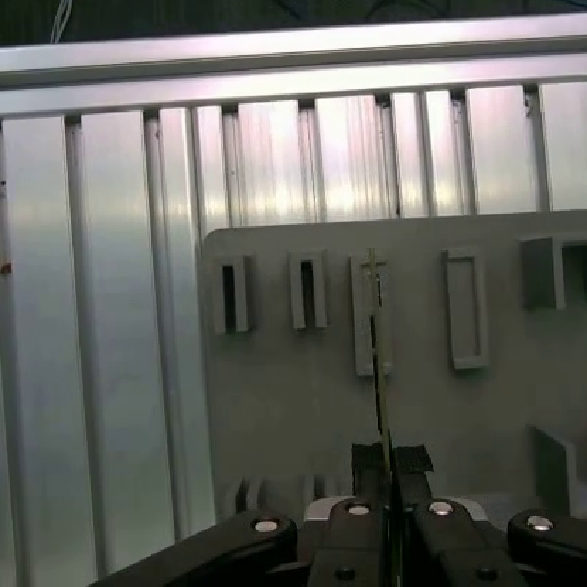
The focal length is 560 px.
Operator: need width of the grey block seen at 463,262
[1] 0.7 inches
[2] 1.3 inches
Robot: [1] 0.7 inches
Operator: What length does the grey block seen at 463,262 have?
[1] 2.3 inches
[2] 4.7 inches
[3] 1.1 inches
Robot: [1] 2.3 inches
